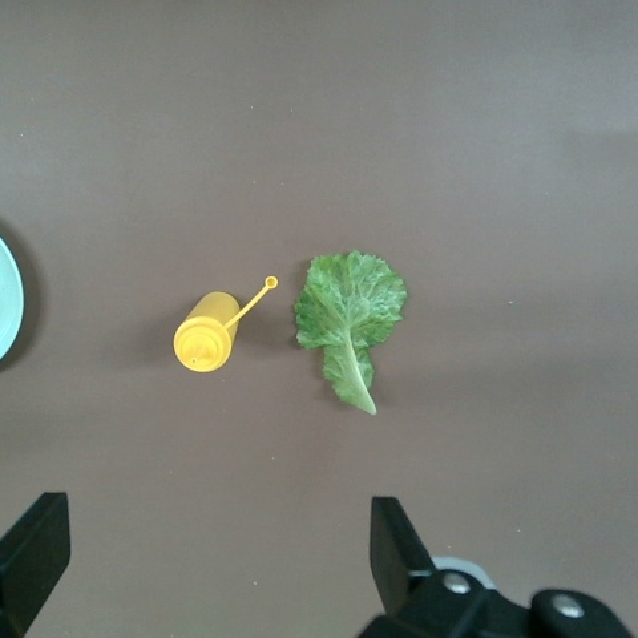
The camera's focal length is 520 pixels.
The forward offset of the green lettuce leaf from the gripper's fingertips along the gripper's pointing direction is 15 in.
To point straight at the yellow squeeze bottle, the robot's hand shifts in its camera picture up.
To grasp the green lettuce leaf, the jaws have to slide right.
The remaining forward travel before the fingers are even with the yellow squeeze bottle is 10 in.
Aligning the TCP with the yellow squeeze bottle requires a shift to the left.
